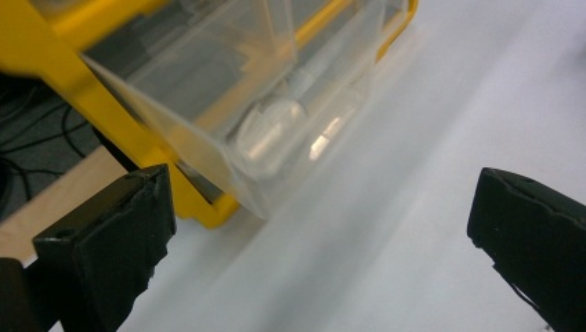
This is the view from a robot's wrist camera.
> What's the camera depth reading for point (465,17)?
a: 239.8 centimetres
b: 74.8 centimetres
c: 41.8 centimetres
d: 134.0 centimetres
c
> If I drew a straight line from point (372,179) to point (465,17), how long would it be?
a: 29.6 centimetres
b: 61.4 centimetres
a
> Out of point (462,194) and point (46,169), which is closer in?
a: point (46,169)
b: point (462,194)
b
